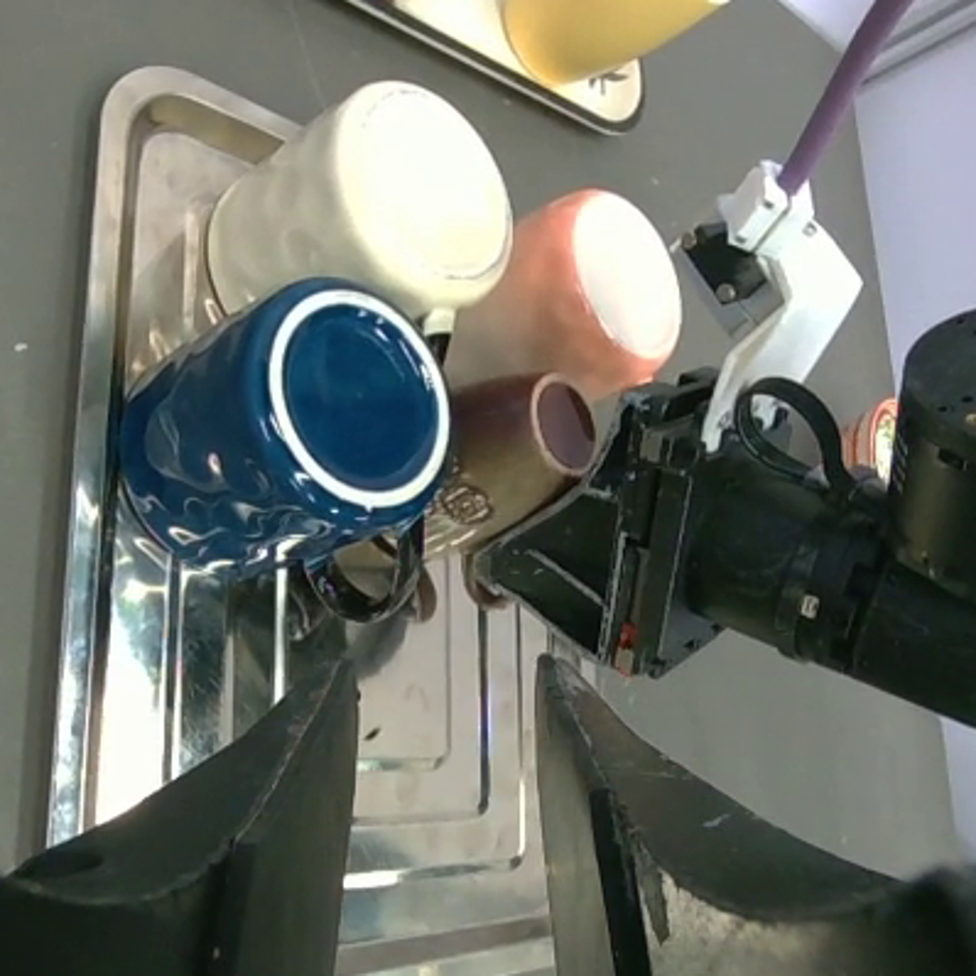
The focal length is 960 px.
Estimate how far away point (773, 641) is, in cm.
29.2
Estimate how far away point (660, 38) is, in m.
0.486
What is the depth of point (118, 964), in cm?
4.7
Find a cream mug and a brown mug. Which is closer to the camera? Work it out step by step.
Cream mug: at (364, 202), depth ~ 31.3 cm
Brown mug: at (511, 437), depth ~ 34.9 cm
Depths: 31.3 < 34.9
Closer: cream mug
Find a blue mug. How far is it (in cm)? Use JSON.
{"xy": [290, 423], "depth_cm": 28.0}
